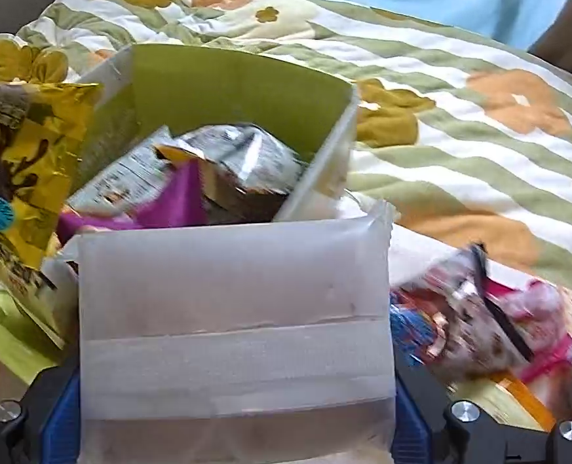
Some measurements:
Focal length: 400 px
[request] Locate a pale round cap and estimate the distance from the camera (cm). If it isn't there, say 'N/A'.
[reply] N/A
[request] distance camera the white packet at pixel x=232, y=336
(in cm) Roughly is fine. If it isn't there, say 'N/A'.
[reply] about 9 cm
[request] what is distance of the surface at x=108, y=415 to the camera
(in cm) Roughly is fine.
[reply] about 8 cm
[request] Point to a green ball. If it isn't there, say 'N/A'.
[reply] N/A
